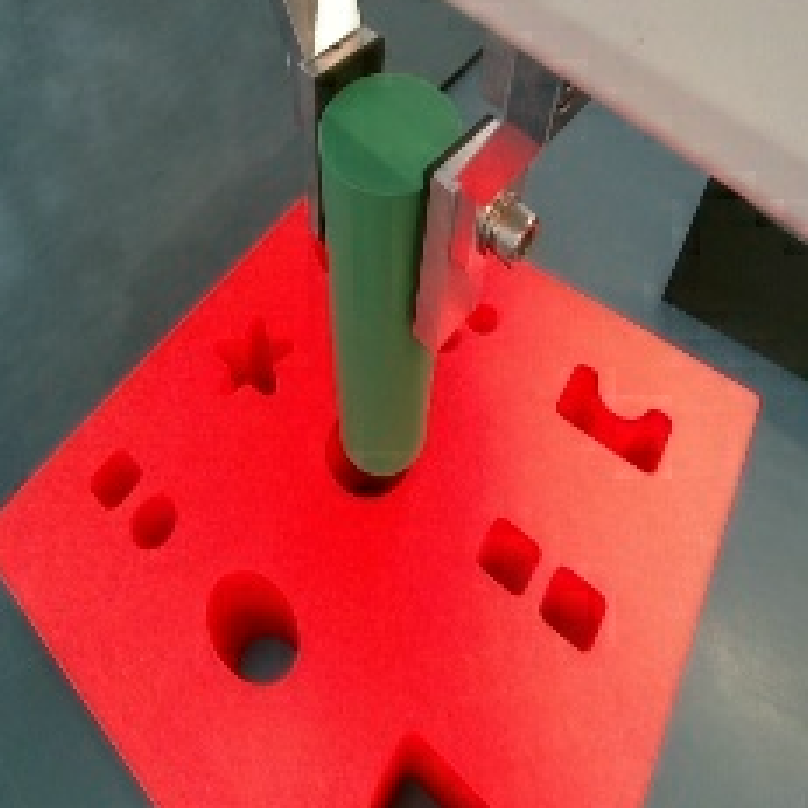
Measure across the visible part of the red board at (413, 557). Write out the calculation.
Physical span: about 24.9 cm
Edges: (53, 455), (689, 636)
Apparent span = sqrt((689 - 53)^2 + (636 - 455)^2) = 661 px
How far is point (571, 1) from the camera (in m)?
0.066
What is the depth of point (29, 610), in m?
0.200
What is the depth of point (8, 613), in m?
0.252
